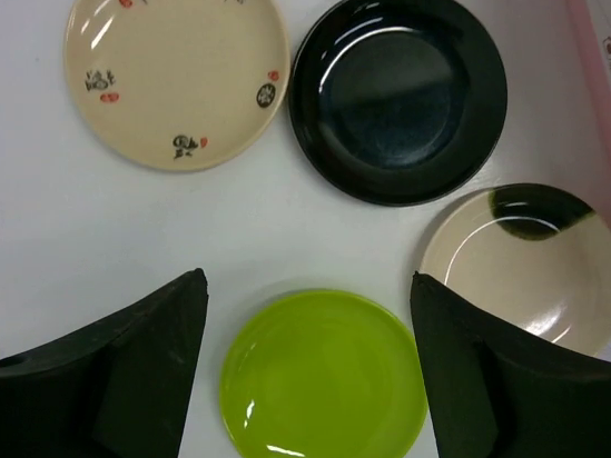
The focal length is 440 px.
What's the actual width across the black plate @ <398, 91>?
[A] 5.3 cm
[B] 15.1 cm
[C] 8.9 cm
[D] 3.1 cm
B
How much distance separates the camera from the glossy lime-green plate @ <322, 391>?
[A] 60.3 cm
[B] 32.4 cm
[C] 112.3 cm
B
